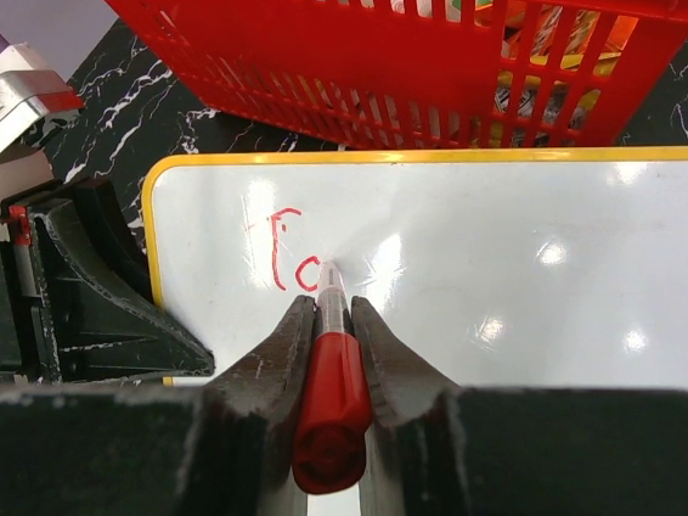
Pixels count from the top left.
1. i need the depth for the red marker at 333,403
7.9 centimeters.
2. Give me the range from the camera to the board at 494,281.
22.5 centimeters.
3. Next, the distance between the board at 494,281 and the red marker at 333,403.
16.3 centimeters.
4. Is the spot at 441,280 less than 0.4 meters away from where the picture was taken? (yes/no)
Yes.
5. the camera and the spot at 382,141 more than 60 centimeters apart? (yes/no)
No.
